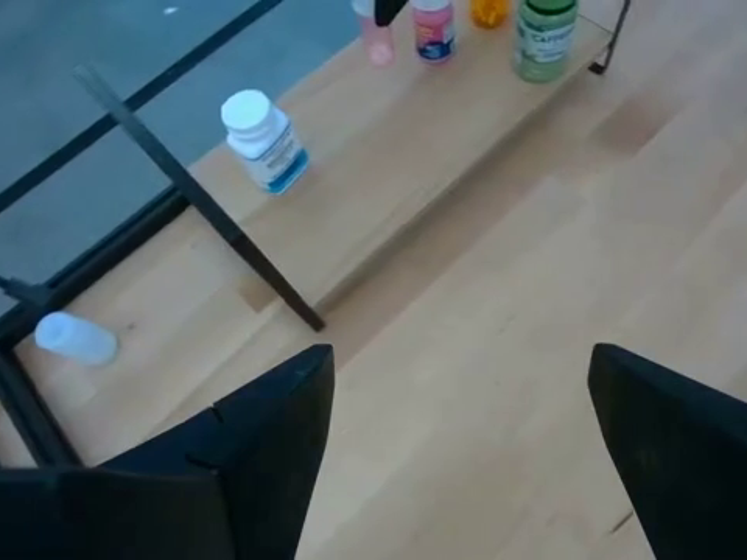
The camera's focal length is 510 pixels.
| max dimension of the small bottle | 6.8 cm |
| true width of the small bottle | 3.6 cm |
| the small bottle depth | 41.5 cm |
